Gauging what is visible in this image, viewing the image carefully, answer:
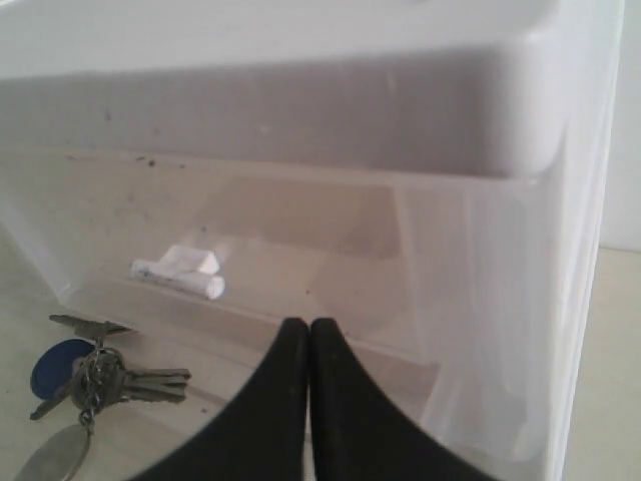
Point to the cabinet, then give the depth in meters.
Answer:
(300,100), 0.072 meters

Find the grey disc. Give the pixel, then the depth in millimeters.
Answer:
[49, 457], 311 millimeters

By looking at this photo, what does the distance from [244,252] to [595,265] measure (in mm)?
299

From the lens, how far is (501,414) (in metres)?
0.12

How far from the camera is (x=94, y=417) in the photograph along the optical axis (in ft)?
1.07

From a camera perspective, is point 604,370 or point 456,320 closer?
point 456,320

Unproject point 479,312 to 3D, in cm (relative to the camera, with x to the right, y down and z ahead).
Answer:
(3.2, 1.8, 9.7)

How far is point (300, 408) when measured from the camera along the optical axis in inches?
3.11

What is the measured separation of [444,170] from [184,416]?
29.7 centimetres

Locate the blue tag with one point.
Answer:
(52, 366)

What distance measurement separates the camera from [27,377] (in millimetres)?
373

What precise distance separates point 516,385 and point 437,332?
0.02m

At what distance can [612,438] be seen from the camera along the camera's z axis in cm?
24.7

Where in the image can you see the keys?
(110, 382)

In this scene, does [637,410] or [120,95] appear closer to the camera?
[120,95]

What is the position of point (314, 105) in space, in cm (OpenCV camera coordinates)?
(-0.1, -1.7, 7.1)

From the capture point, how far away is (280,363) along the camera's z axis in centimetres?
9.2

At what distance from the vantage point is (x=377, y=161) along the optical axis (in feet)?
0.23

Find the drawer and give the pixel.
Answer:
[300, 251]

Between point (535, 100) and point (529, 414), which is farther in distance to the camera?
point (529, 414)

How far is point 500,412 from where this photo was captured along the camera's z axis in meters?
0.12

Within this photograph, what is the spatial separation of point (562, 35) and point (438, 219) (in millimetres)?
35
